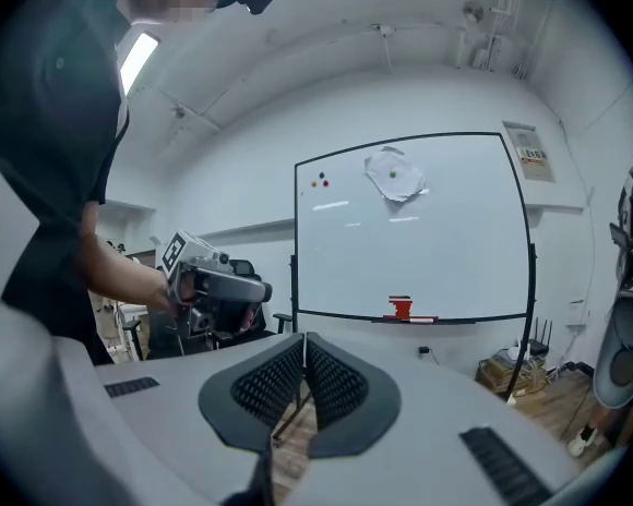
> I'm trying to figure out if the paper at x=393, y=178 or the spot at x=182, y=165 is closer to the camera. Which?
the paper at x=393, y=178
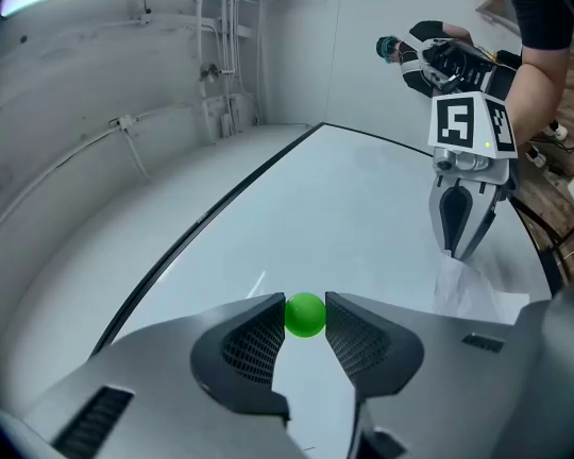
> I'm trying to figure out if the spot at x=345, y=120 or the small green ball magnet at x=304, y=316 is closer to the camera. Which?
the small green ball magnet at x=304, y=316
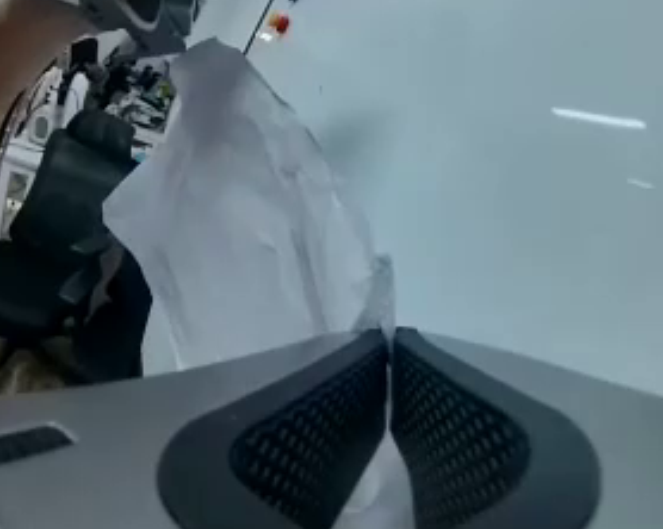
> I'm trying to figure out if the spot at x=89, y=172 or the spot at x=351, y=82 is closer to the camera. Which?
the spot at x=351, y=82
